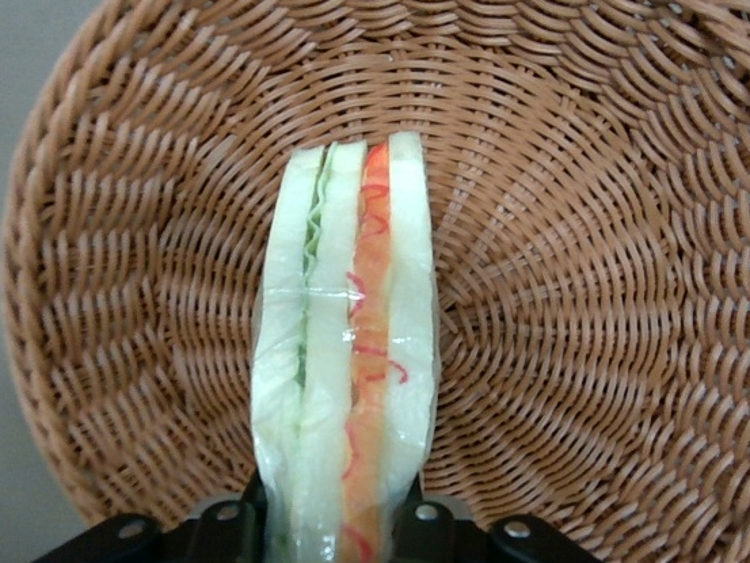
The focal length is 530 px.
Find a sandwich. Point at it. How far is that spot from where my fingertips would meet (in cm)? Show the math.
Where the fingertips would meet: at (342, 471), depth ~ 16.3 cm
Sandwich: at (345, 379), depth ~ 13.5 cm
Ahead = object depth - fingertip depth = 13.5 - 16.3 = -2.8 cm
Right of the fingertips ~ 0.3 cm
Down from the fingertips ~ -3.3 cm
Total distance = sqrt(ahead**2 + right**2 + down**2) = sqrt((-2.8)**2 + 0.3**2 + (-3.3)**2) = 4.3 cm
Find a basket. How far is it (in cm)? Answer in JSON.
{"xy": [596, 281], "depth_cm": 20.3}
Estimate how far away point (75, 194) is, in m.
0.185
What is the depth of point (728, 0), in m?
0.143
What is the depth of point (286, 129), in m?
0.205
